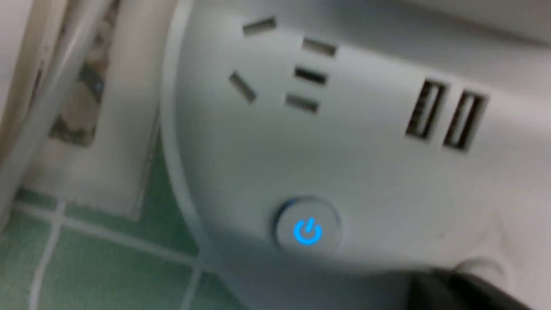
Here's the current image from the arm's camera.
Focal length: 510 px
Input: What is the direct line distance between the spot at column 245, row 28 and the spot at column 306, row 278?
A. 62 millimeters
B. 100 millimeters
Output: A.
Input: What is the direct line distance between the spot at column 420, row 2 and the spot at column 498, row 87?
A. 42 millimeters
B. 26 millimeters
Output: B.
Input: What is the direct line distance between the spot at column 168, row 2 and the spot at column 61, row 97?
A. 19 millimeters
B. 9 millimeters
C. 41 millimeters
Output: C.
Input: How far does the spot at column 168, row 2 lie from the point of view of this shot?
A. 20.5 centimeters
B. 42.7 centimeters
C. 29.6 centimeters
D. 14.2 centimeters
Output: D.
